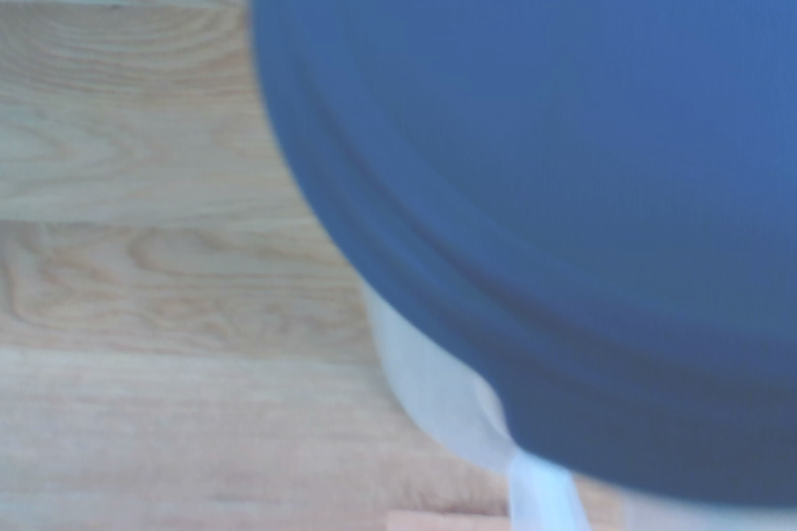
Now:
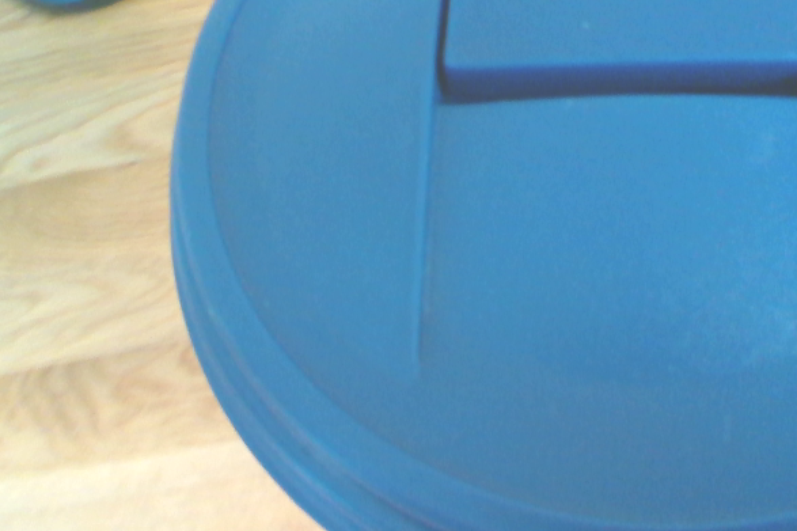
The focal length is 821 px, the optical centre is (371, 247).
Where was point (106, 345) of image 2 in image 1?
[43, 210]
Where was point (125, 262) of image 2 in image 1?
[86, 119]
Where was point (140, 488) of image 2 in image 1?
[50, 386]
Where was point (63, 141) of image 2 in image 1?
out of view
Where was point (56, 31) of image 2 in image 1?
out of view
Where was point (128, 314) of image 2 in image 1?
[77, 180]
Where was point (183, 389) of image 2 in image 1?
[127, 281]
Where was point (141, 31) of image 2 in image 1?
out of view
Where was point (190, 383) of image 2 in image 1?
[136, 277]
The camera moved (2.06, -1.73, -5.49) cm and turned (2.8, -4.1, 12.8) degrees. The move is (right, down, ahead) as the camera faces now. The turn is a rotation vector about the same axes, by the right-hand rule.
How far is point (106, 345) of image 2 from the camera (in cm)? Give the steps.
In image 1: (43, 210)
Lens distortion: small
Without the rotation = (43, 210) rotated by (-2.8, 4.1, -12.8) degrees = (113, 316)
Shift in y = 316 − 345 = -29 px
Pixels from centre = 316 − 247 = 69 px
Depth = (focal length × move down − pixels from centre × move ahead) ÷ shift = (821 × (-1.73) − 69 × (-5.49)) ÷ (-29) = (-1420.33 − (-378.81)) ÷ (-29) = -1041.52 ÷ (-29) = 35.9 cm
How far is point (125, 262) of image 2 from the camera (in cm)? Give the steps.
In image 1: (86, 119)
Lens distortion: small
Without the rotation = (86, 119) rotated by (-2.8, 4.1, -12.8) degrees = (135, 220)
Shift in y = 220 − 262 = -42 px
Pixels from centre = 220 − 247 = -27 px
Depth = (focal length × move down − pixels from centre × move ahead) ÷ shift = (821 × (-1.73) − (-27) × (-5.49)) ÷ (-42) = (-1420.33 − 148.23) ÷ (-42) = -1568.56 ÷ (-42) = 37.3 cm
